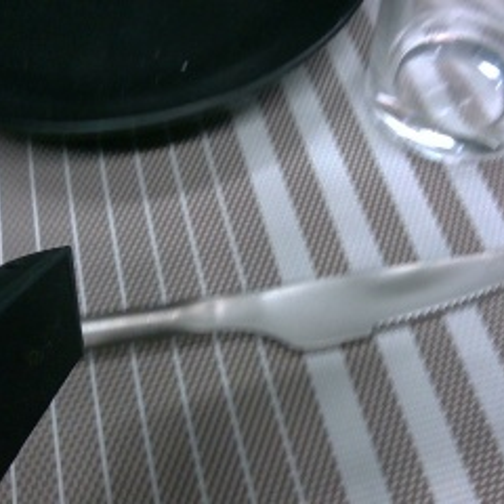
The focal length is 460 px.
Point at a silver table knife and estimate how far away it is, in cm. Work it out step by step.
Location: (316, 313)
Edge pixels: (325, 278), (337, 344)
Size in pixels = √((337 - 325)² + (344 - 278)²) = 67 px
Actual size ≈ 2.1 cm
Depth = focal length · actual size / size in pixels = 460 · 2.1 / 67 = 14.4 cm
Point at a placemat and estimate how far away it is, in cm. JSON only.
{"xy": [408, 416], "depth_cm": 13.3}
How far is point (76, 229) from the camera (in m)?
0.157
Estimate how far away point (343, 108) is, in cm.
17.5
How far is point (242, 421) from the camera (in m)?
0.133
